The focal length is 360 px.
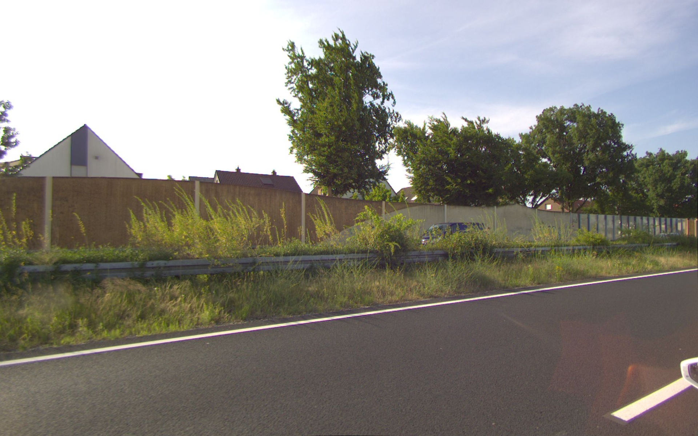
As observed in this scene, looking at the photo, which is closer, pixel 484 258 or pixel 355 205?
pixel 484 258

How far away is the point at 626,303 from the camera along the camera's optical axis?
22.5ft

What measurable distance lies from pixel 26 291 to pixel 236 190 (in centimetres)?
1434

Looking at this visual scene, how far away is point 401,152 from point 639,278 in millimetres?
31531

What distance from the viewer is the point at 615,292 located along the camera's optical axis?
800 cm

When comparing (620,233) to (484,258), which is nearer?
(484,258)

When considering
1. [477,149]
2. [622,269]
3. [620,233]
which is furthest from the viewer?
[477,149]

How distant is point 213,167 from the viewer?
43063 mm

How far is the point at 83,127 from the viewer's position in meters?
32.6

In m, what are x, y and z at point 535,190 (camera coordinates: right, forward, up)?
(19.77, 38.55, 3.15)

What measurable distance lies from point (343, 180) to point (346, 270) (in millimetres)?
19917

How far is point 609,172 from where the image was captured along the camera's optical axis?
42.3 metres

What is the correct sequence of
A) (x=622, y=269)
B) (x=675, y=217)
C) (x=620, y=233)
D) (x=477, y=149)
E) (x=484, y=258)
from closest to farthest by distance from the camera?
(x=484, y=258), (x=622, y=269), (x=620, y=233), (x=477, y=149), (x=675, y=217)

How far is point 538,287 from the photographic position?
8338 mm

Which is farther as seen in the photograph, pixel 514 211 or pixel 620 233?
pixel 514 211

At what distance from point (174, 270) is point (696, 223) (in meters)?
77.2

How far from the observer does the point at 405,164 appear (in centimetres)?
3860

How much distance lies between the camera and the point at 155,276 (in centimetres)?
684

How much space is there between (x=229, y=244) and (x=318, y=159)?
23208 mm

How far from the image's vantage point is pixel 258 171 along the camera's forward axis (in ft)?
150

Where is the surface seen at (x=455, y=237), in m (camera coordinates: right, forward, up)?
(3.24, 11.15, -0.49)

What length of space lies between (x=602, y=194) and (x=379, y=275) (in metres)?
53.4

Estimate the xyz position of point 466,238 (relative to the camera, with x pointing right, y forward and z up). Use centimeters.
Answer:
(357, 1115, -54)
